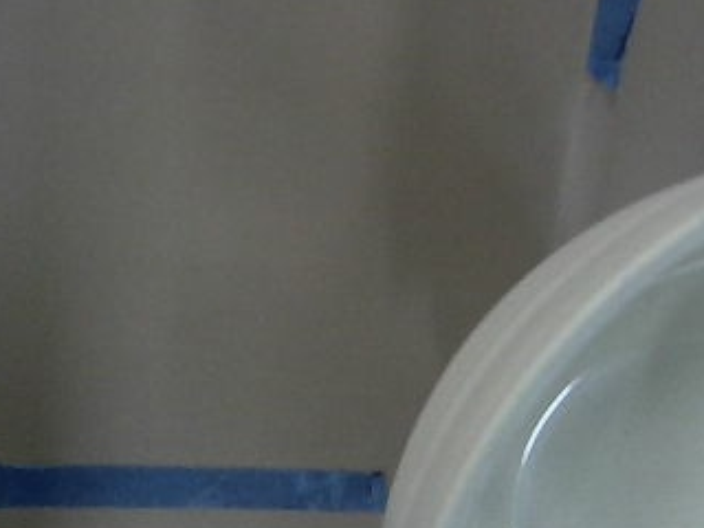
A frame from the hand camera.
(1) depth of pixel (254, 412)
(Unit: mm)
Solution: Maybe 223 millimeters.
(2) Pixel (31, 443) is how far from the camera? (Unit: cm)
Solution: It's 21.2 centimeters away.
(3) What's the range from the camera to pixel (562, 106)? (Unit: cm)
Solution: Estimated at 22.6 centimeters.
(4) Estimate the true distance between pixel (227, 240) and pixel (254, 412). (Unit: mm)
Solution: My estimate is 39 millimeters.
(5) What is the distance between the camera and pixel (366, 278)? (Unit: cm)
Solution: 22.3 centimeters from the camera.
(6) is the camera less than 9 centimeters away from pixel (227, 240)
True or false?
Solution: false
